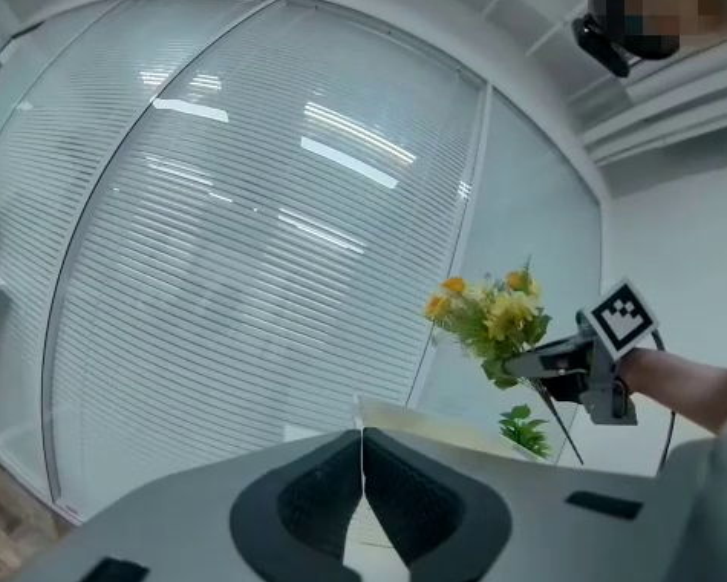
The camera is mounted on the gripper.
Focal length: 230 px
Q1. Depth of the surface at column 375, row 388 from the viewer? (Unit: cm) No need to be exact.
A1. ~58 cm

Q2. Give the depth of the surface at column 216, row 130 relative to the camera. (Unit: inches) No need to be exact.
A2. ~21 in

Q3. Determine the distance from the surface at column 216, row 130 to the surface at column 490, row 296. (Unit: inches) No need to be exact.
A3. ~30 in

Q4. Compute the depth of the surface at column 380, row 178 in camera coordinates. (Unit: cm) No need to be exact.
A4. ~66 cm

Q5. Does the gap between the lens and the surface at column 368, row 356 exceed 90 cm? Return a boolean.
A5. False

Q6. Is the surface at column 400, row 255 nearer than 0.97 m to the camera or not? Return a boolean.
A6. True

